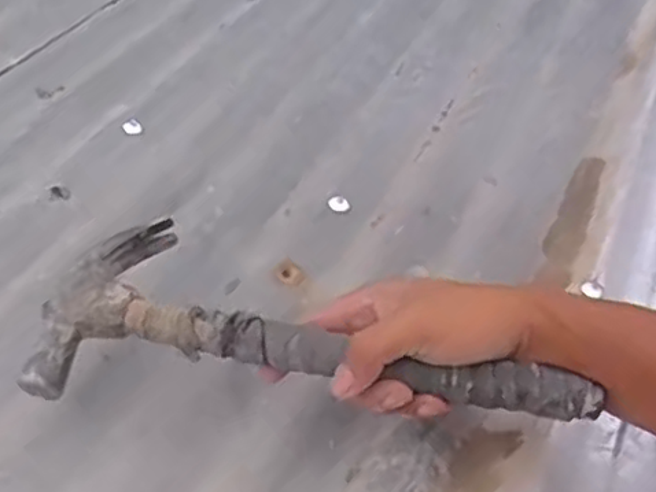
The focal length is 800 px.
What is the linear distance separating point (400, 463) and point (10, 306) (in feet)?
0.984

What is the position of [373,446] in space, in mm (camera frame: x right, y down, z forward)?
(30, 130, 511)

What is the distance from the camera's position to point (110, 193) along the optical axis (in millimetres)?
671

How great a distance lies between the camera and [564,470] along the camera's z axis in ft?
1.637

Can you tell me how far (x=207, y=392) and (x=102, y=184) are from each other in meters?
0.241

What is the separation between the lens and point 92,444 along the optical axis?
0.503 m

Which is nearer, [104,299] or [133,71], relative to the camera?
[104,299]

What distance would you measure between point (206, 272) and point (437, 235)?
0.191 meters

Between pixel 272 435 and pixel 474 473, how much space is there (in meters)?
0.131

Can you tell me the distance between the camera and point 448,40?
0.873 metres

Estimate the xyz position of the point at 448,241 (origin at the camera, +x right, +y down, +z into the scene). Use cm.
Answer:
(10.0, -0.3, 66.1)

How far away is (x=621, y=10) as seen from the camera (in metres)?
0.921

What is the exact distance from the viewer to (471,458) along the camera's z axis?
50.0 cm

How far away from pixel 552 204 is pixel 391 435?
291 millimetres

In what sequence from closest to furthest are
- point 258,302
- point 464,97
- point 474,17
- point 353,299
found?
1. point 353,299
2. point 258,302
3. point 464,97
4. point 474,17

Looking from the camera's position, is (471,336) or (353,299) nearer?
(471,336)

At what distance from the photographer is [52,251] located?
617mm

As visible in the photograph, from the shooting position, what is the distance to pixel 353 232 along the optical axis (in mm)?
651

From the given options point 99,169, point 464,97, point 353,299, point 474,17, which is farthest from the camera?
point 474,17

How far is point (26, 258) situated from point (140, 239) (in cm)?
14.8

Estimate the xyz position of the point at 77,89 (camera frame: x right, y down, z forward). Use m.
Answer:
(-0.246, -0.153, 0.794)

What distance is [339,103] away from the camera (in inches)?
30.38

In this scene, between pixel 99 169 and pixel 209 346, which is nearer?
pixel 209 346
